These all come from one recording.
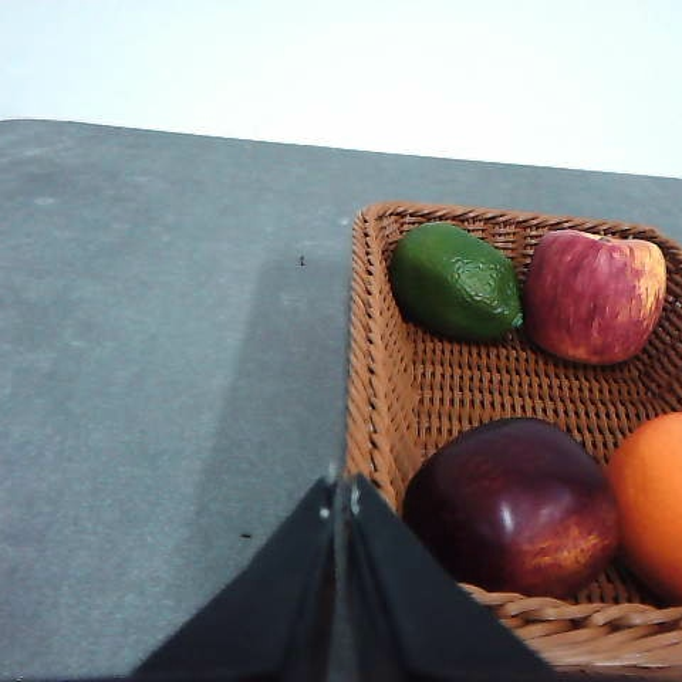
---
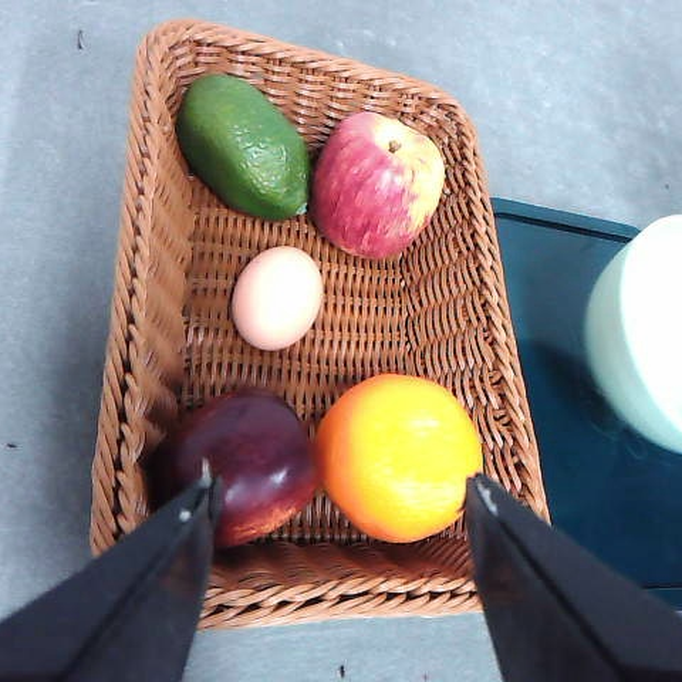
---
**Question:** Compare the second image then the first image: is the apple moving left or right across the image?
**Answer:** right

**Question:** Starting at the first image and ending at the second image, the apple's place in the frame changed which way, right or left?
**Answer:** left

